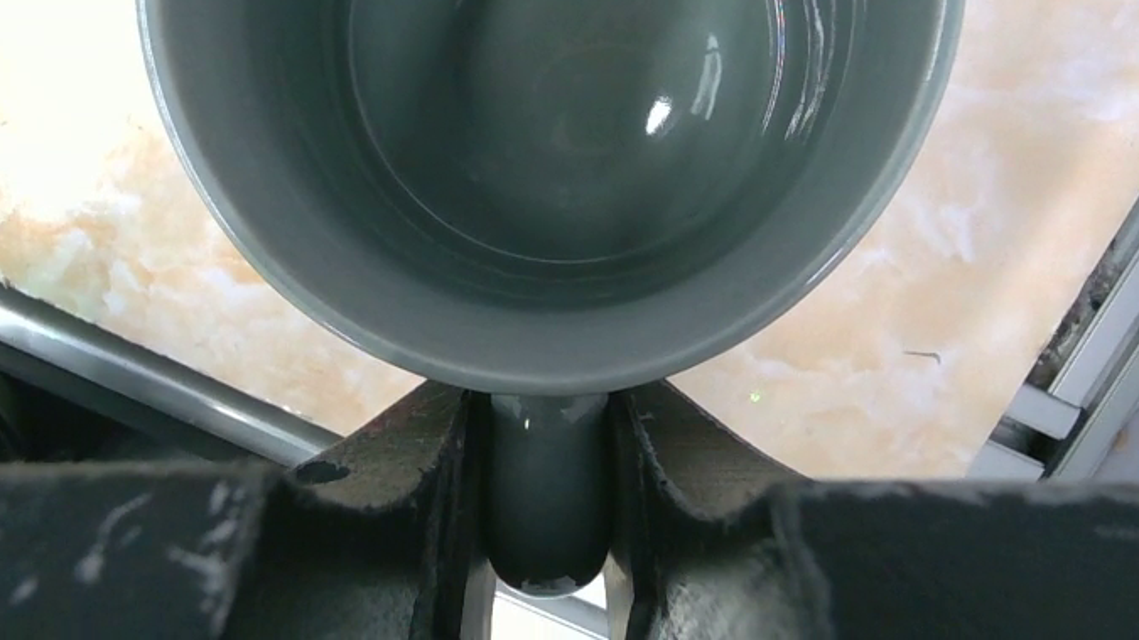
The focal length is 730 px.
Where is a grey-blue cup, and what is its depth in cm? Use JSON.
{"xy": [552, 56], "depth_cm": 16.0}
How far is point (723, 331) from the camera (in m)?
0.088
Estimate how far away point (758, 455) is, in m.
0.084
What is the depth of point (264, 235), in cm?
8.8
